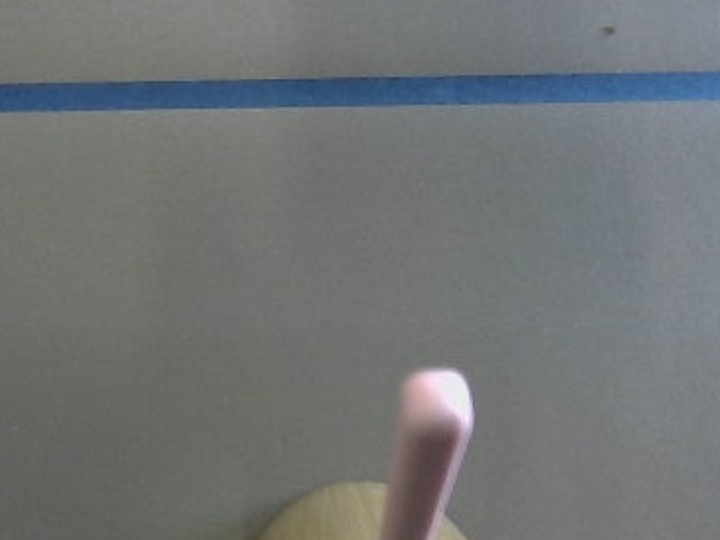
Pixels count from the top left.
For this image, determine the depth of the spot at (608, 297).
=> 31.5 cm
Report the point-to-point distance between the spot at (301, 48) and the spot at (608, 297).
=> 13.5 cm
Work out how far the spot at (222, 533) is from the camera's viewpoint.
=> 29.9 cm
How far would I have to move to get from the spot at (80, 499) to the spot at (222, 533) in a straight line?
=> 4.9 cm
